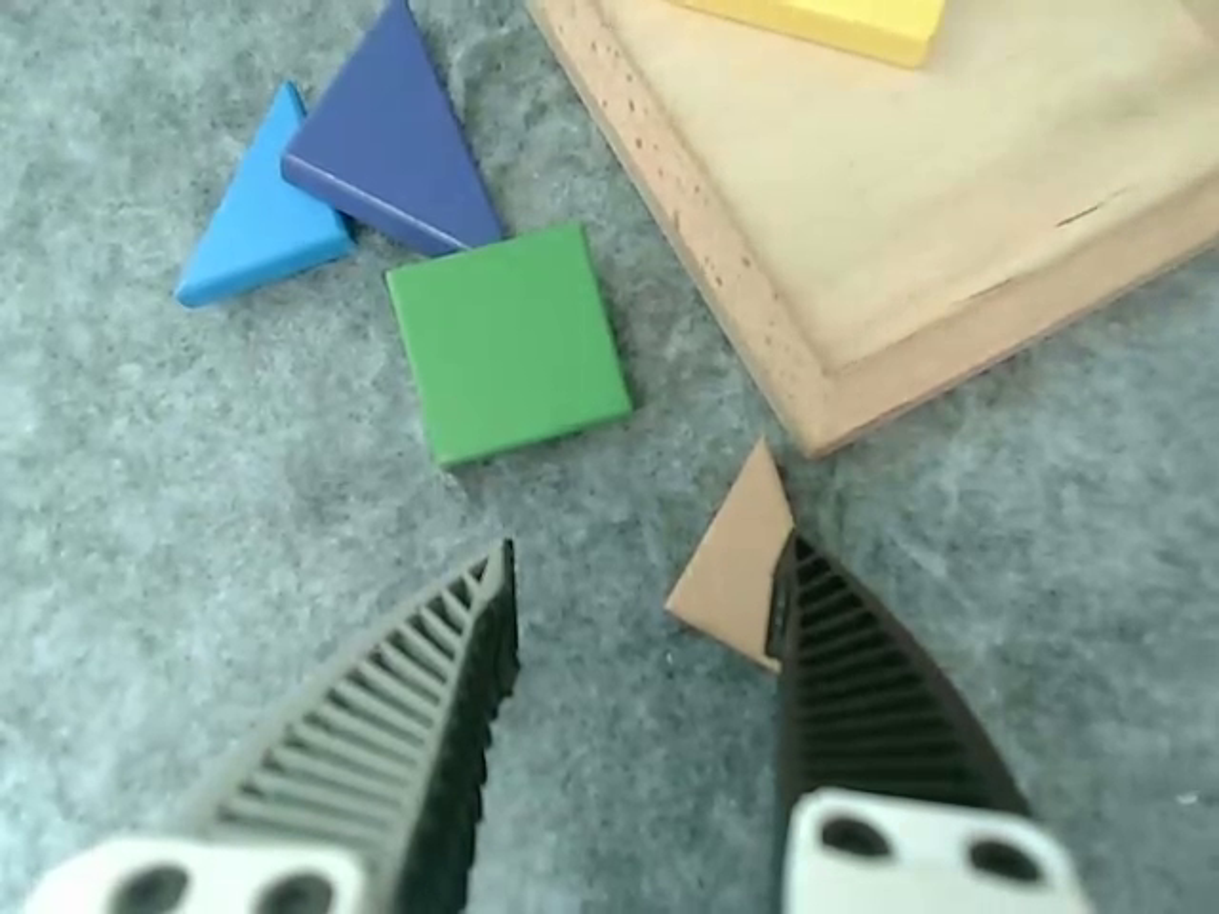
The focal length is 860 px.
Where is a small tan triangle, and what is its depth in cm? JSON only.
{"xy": [720, 595], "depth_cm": 13.1}
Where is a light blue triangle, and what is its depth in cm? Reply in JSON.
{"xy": [273, 233], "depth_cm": 14.7}
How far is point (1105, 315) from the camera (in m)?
0.141
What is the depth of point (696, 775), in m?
0.136
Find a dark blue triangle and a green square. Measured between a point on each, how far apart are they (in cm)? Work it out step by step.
Dark blue triangle: at (378, 151), depth ≈ 14.5 cm
Green square: at (505, 328), depth ≈ 13.1 cm
Difference in the image plane ≈ 3.9 cm
Depth difference = 14.5 - 13.1 = 1.4 cm
Distance = sqrt(difference in the image plane^2 + depth difference^2) = sqrt(3.9^2 + 1.4^2) = 4.1 cm
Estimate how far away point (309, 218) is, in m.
0.148
